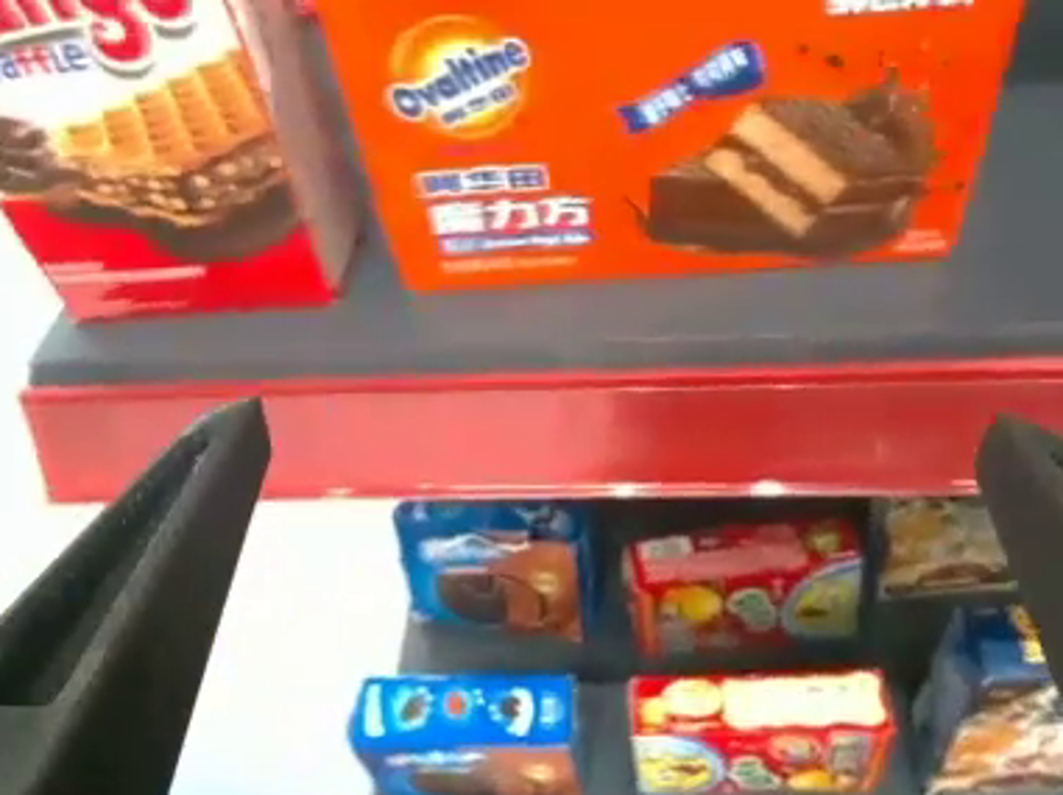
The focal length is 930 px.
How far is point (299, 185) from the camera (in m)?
0.256
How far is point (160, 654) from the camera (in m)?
0.094
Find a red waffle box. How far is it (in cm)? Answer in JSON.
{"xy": [732, 732], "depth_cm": 52.9}
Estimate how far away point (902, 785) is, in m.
0.565
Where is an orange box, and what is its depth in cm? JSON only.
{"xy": [651, 126], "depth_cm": 23.9}
